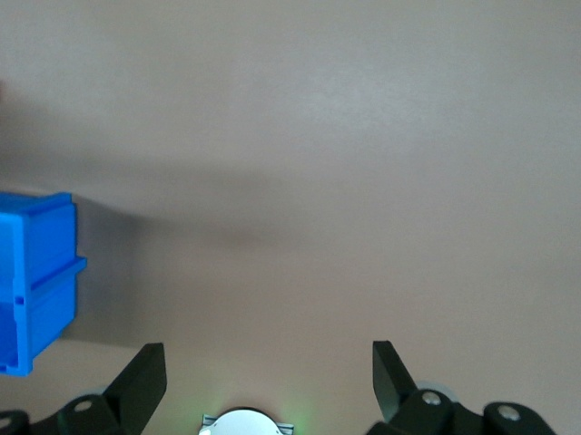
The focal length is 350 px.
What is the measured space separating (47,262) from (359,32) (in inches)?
23.72

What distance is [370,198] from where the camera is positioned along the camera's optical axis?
599mm

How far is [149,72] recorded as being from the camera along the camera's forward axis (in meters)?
0.56

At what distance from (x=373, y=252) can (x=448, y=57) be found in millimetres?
336

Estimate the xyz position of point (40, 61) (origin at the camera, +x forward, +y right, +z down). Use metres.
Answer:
(0.555, -0.403, -0.252)

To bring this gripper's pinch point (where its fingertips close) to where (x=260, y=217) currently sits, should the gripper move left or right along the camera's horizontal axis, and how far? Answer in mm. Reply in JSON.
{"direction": "left", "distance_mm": 44}

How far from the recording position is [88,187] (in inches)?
23.79

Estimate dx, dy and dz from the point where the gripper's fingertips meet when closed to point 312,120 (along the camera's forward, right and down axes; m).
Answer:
(0.405, 0.043, -0.220)

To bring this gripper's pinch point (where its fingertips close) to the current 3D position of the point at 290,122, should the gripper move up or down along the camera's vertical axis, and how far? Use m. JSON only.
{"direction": "up", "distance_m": 0.216}

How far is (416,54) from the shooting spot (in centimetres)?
54.1

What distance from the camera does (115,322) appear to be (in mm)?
669

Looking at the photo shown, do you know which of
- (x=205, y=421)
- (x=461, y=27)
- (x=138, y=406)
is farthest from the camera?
(x=205, y=421)

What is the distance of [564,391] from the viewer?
2.246ft

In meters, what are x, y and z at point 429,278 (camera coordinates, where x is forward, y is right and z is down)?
(0.632, 0.247, 0.108)

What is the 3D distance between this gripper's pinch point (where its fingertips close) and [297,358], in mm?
558

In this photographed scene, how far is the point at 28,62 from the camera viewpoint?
0.56 meters

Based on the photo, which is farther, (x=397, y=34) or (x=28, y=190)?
(x=28, y=190)

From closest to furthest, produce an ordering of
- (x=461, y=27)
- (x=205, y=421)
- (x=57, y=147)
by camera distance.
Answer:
(x=461, y=27)
(x=57, y=147)
(x=205, y=421)

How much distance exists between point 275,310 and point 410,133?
0.39 meters

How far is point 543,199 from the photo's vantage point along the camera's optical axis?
23.31 inches

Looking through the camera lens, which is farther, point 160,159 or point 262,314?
point 262,314

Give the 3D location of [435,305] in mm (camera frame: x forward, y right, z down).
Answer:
(645, 263, 161)

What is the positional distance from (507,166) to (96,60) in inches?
27.17

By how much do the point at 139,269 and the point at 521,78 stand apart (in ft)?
2.36

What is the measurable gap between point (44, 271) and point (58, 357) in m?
0.26

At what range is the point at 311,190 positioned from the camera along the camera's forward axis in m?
0.60

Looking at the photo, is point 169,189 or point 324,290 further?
point 324,290
